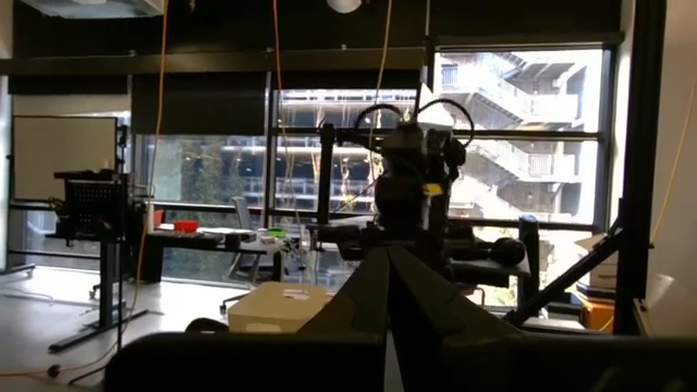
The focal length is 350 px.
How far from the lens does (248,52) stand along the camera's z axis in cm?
333.7

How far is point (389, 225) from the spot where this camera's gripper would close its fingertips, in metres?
0.347

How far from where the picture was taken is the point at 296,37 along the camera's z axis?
129.16 inches

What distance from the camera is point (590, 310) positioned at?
275.8 cm

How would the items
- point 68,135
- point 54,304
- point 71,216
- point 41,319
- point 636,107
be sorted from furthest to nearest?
point 68,135 > point 54,304 > point 41,319 > point 71,216 > point 636,107

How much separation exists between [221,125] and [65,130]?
4.628 feet

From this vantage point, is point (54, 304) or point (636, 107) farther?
point (54, 304)

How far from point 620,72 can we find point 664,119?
1.827 feet

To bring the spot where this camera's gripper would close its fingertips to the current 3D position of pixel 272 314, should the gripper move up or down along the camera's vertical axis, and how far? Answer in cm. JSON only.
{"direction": "down", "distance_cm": 17.4}

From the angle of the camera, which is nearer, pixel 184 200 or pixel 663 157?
pixel 663 157

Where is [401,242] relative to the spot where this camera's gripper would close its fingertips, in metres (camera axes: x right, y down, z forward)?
(0.052, 0.035, 0.336)

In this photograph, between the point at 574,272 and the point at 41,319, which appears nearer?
the point at 574,272

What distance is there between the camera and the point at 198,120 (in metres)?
3.469

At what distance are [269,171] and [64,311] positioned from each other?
6.516ft

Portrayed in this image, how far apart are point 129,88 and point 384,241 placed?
13.116ft

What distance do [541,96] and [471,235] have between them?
10.572 ft

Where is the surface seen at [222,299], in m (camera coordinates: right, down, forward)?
(-1.124, 0.875, 3.061)

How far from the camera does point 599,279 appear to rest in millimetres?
2966

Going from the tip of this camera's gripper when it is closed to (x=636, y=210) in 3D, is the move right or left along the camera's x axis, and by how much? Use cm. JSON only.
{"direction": "right", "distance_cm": 50.6}

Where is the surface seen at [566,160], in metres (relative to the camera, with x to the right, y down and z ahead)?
(1.899, -0.344, 3.089)

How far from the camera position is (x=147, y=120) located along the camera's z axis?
351.4 cm

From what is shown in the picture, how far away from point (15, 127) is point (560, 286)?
459.9cm

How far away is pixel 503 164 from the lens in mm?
3182

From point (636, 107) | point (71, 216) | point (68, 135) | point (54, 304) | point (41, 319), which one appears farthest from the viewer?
point (68, 135)

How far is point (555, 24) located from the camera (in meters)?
2.995

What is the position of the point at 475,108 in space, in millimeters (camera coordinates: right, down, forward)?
(1122, -829, 3191)

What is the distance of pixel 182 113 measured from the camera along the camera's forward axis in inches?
137.37
